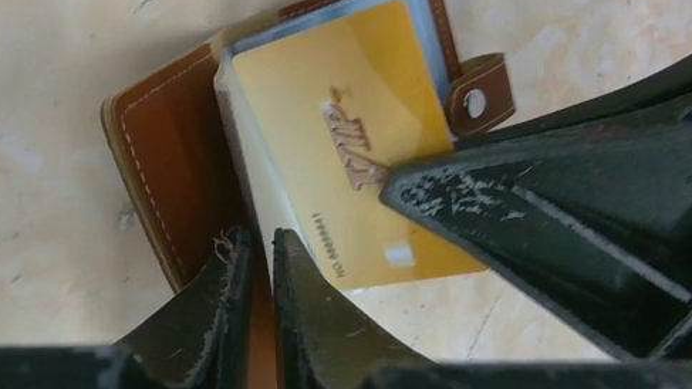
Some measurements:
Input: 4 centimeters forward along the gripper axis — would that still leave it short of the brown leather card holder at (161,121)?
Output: Nope
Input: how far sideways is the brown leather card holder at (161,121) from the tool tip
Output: Left by 2.4 centimeters
